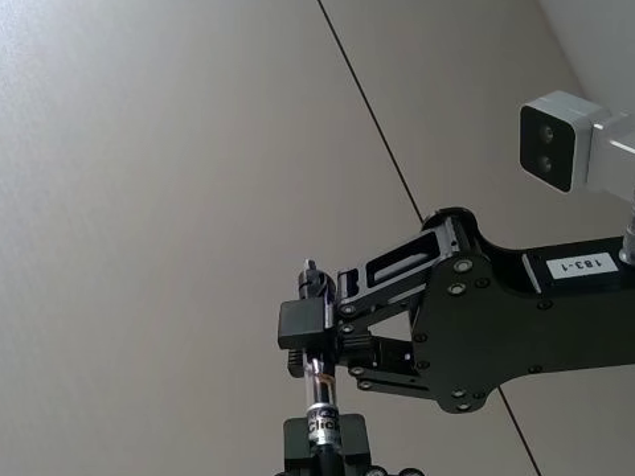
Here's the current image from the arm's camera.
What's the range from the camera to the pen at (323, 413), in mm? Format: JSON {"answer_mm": 174}
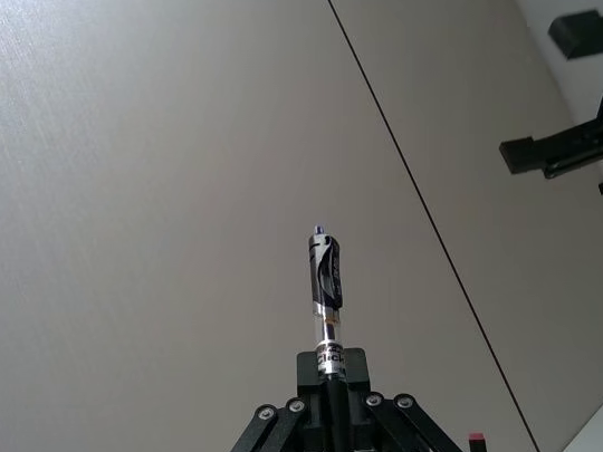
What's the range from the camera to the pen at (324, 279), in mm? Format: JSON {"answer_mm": 177}
